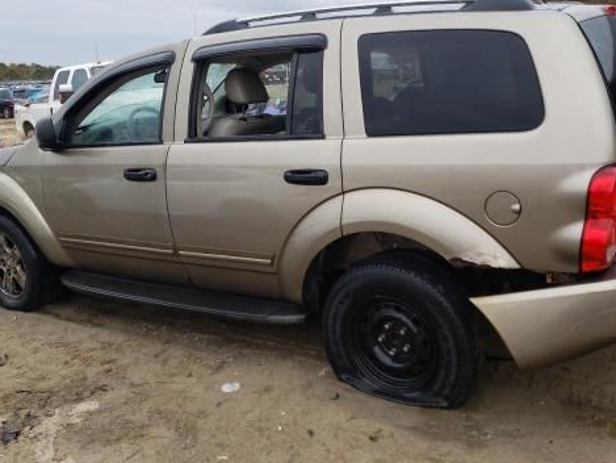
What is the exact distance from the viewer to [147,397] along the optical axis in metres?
3.50

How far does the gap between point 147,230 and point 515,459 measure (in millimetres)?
2364

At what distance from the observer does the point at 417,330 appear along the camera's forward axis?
10.0 ft

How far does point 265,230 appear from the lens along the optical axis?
132 inches

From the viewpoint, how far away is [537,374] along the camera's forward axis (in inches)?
136

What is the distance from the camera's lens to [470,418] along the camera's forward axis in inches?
121

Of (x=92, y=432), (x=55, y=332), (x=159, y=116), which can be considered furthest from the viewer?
(x=55, y=332)

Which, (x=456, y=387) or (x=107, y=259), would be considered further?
(x=107, y=259)

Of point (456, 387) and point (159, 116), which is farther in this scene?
point (159, 116)

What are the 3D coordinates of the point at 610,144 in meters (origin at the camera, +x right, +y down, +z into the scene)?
(1.21, -0.35, 2.51)

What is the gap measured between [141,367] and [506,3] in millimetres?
2819

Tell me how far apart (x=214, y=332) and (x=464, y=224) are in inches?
83.5

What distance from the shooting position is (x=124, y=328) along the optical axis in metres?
4.49

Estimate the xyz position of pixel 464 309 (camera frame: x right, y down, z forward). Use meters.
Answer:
(0.71, 0.36, 2.91)

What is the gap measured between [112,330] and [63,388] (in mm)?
802

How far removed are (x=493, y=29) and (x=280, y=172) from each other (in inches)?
47.7

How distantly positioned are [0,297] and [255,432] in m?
2.84

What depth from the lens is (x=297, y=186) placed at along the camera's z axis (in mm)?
3184

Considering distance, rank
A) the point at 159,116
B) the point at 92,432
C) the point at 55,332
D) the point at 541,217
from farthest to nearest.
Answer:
the point at 55,332, the point at 159,116, the point at 92,432, the point at 541,217

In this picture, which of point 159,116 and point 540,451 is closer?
point 540,451

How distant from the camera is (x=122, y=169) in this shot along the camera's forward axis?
387cm

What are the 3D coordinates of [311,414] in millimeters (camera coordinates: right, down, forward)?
(21, 914, 3218)

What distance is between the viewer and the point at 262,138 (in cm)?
337
